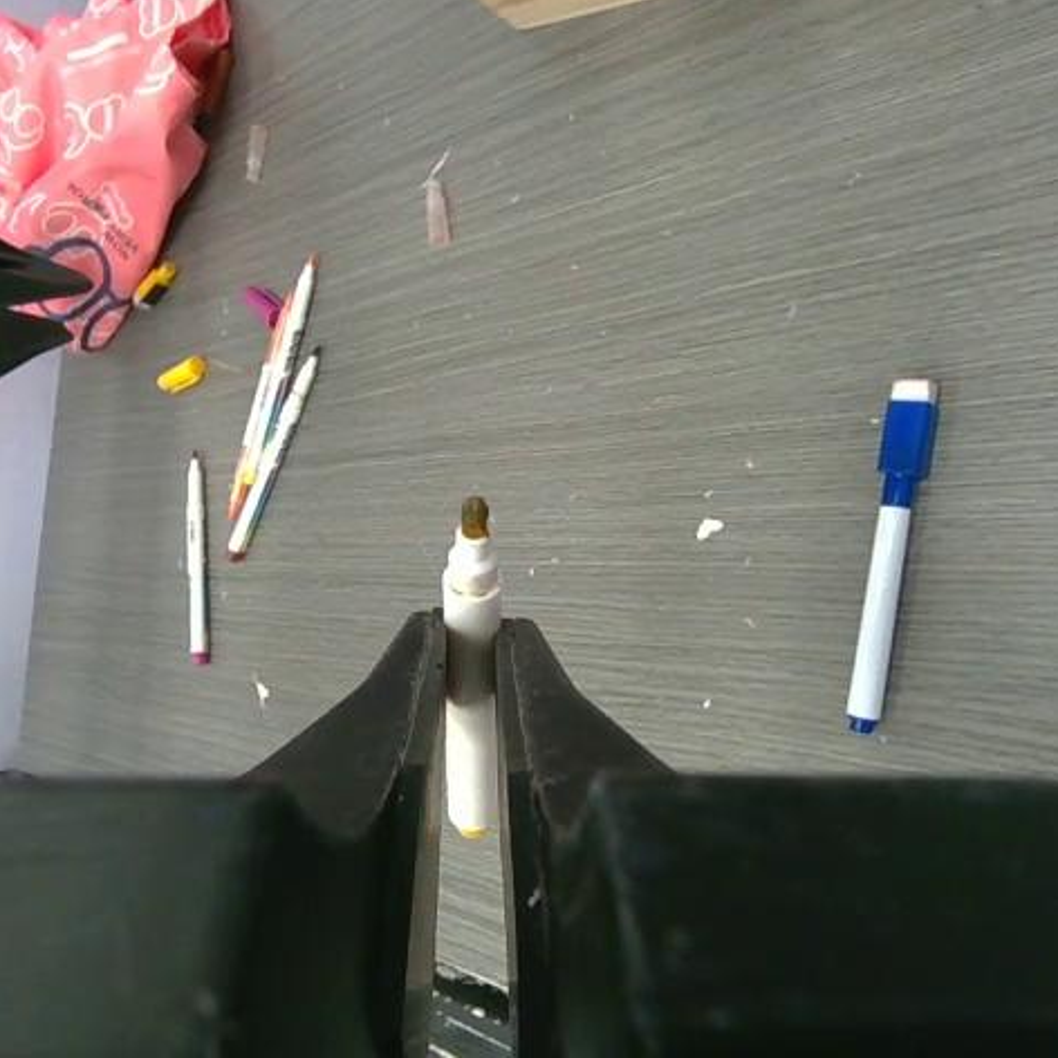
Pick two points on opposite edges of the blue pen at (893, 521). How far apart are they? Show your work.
Real size ~ 11.1 cm
Endpoints: (857, 732), (918, 379)
Size in pixels = sqrt((918 - 857)**2 + (732 - 379)**2) = 358 px
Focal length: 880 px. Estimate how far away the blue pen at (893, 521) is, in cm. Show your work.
Depth = focal length * real size / size in pixels = 880 * 11.1 / 358 = 27.3 cm
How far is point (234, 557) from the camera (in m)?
0.513
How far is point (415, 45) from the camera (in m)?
0.462
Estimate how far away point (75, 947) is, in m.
0.030
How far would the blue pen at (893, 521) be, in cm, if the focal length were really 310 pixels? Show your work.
Depth = focal length * real size / size in pixels = 310 * 11.1 / 358 = 9.6 cm
